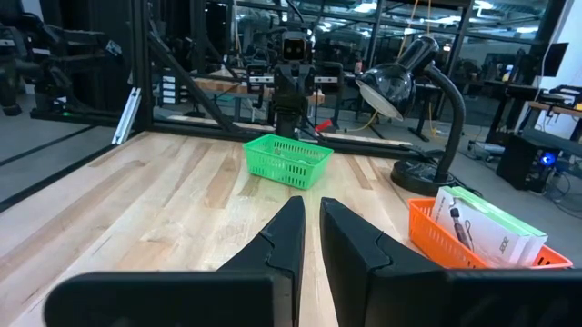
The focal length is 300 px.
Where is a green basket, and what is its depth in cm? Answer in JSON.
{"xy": [287, 160], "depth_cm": 52.1}
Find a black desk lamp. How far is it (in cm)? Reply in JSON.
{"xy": [386, 82], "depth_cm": 56.9}
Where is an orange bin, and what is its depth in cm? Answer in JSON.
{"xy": [441, 246], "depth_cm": 36.4}
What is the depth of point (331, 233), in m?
0.08
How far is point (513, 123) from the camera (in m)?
3.40
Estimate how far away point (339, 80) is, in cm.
58.9
